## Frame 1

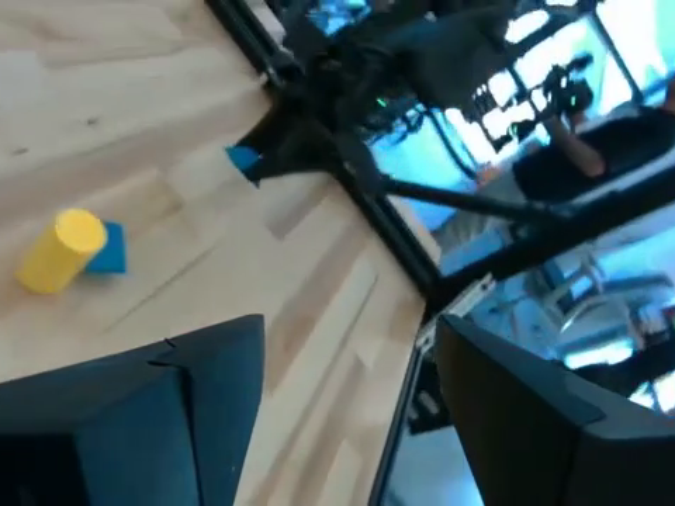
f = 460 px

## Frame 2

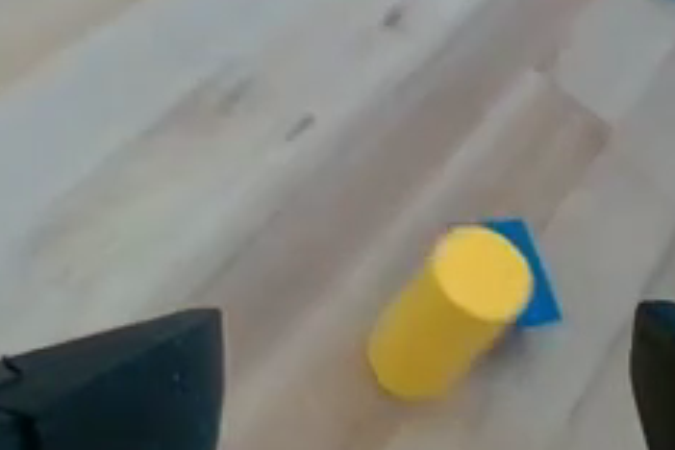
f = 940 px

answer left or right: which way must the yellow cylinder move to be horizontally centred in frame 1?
right

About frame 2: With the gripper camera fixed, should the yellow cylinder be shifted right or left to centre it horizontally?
left

